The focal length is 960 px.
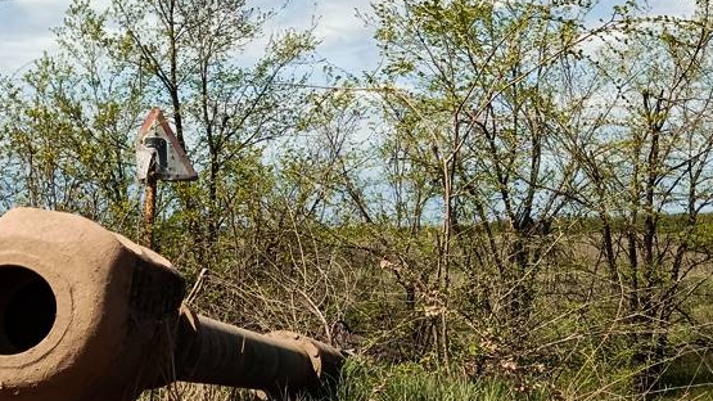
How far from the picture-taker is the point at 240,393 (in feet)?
16.0

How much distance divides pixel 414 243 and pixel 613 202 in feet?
9.82

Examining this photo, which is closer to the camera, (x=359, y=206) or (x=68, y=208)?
(x=359, y=206)

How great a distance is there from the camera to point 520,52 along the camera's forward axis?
8968mm

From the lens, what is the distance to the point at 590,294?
820 cm

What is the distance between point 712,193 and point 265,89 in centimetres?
697

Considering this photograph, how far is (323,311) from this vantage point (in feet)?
24.9

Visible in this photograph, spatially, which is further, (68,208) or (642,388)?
(68,208)

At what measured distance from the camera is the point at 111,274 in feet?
9.55

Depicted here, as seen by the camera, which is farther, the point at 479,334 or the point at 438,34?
the point at 438,34

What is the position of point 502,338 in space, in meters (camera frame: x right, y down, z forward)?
(1.07, 1.00, 6.91)

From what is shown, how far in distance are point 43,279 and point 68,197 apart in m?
9.56

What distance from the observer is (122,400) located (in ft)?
10.5

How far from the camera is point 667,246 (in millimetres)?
11338

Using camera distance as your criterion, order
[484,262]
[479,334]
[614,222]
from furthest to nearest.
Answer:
[614,222]
[484,262]
[479,334]

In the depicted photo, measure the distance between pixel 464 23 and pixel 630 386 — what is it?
3.89 m

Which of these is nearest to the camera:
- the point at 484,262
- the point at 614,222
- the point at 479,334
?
the point at 479,334

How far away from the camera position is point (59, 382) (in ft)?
9.56

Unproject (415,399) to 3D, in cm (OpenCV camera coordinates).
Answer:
(32, 107, 516)

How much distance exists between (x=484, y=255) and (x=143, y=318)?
6251 mm

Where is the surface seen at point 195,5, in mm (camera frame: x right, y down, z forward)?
(-2494, -3046, 15186)

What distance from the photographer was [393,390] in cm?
533

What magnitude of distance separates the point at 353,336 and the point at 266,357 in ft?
12.0
